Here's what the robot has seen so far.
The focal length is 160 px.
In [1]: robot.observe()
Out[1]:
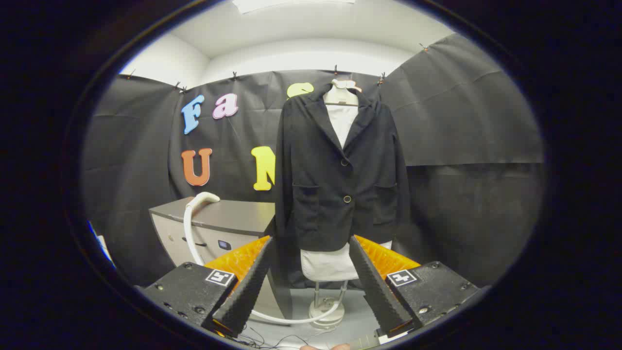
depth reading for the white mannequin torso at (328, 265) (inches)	17
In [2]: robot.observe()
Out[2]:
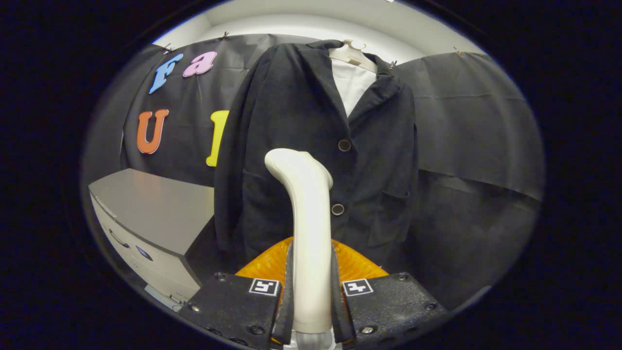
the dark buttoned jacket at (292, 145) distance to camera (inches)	9
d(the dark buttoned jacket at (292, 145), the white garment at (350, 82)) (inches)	8
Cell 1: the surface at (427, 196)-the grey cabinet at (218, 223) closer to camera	grey cabinet at (218, 223)
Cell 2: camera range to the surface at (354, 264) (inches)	4
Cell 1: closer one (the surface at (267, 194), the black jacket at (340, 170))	black jacket at (340, 170)
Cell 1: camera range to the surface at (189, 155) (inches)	33
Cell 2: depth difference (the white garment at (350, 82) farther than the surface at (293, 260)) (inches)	6
